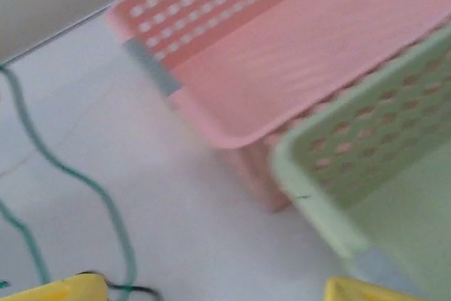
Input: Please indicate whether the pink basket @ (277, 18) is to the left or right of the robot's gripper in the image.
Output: Right.
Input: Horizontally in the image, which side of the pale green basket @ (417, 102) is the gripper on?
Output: Left.
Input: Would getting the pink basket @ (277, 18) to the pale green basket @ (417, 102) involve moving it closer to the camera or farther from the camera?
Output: Closer.
